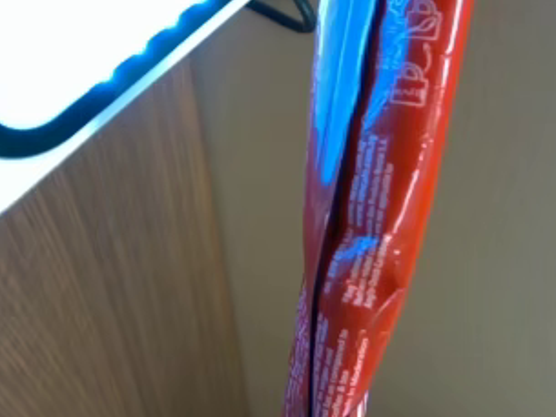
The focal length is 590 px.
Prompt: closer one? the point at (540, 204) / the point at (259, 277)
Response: point at (540, 204)

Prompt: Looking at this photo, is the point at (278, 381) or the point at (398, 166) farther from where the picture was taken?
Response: point at (278, 381)

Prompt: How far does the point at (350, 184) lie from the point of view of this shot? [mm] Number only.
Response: 83

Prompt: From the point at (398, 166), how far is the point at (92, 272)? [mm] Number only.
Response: 224

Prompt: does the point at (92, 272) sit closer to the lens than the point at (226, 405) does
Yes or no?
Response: yes

